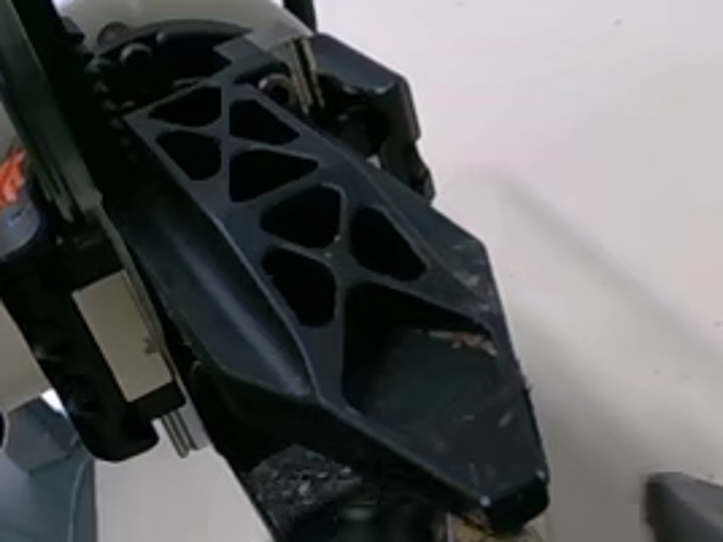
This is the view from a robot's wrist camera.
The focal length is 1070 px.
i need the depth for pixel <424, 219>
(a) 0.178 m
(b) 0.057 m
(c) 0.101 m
(c)
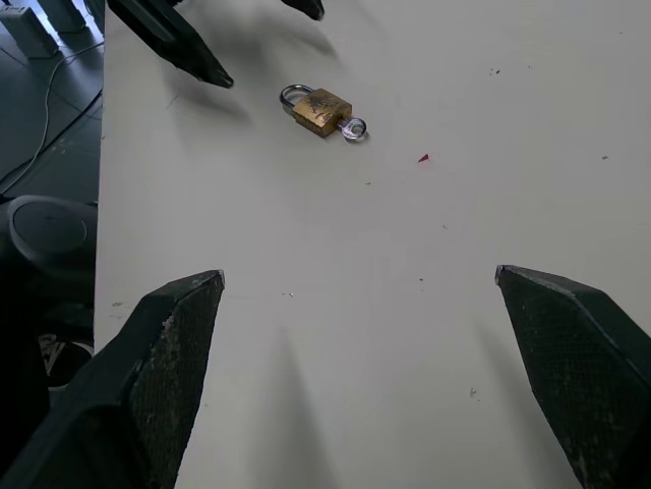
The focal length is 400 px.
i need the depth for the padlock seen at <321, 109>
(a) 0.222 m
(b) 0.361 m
(a)
